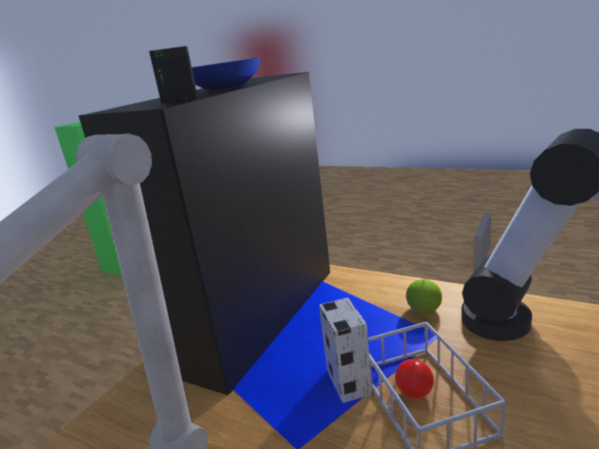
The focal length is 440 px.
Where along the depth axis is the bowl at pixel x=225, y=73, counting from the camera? 87.0 cm
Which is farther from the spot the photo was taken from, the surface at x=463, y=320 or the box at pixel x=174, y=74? the surface at x=463, y=320
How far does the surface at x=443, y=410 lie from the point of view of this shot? 78.1 cm
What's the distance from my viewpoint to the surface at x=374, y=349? 95.2 cm
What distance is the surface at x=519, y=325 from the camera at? 91.8 cm
